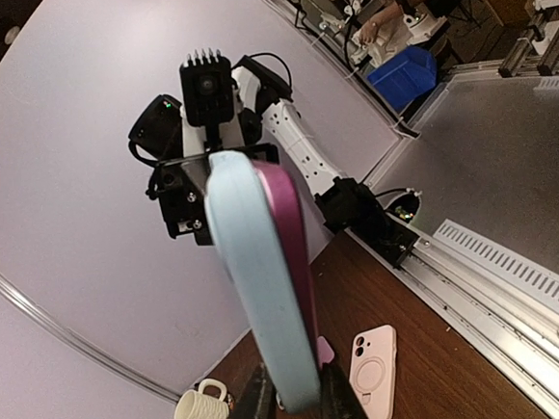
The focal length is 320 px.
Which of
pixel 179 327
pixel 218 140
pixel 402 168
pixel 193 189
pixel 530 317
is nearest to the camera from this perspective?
pixel 193 189

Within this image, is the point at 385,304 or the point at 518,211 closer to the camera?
the point at 518,211

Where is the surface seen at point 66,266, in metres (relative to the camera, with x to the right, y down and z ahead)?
(-0.567, 0.148, 0.726)

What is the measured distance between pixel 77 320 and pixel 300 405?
0.946 meters

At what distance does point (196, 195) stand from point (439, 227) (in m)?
0.429

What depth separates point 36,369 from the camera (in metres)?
0.597

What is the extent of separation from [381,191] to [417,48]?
1.702ft

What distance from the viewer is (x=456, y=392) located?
0.296 metres

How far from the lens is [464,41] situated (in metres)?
2.650

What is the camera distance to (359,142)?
0.779 metres

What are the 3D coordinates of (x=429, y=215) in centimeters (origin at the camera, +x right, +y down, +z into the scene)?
(26.5, 1.0, 53.3)

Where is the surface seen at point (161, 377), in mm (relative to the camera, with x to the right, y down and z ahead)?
(-367, 511, 863)

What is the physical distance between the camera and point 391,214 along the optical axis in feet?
2.074

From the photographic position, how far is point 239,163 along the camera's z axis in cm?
7.4

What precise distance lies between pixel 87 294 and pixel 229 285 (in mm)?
400

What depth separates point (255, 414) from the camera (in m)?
0.065

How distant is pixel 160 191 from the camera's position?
9.55 inches

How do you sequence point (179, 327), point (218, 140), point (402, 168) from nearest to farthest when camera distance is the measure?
point (218, 140) → point (402, 168) → point (179, 327)

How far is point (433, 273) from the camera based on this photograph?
1.483 feet

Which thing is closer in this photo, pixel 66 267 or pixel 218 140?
pixel 218 140

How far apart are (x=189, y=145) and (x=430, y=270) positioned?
1.318 ft

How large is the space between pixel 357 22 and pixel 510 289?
2.170 ft

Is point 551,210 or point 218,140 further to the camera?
point 551,210
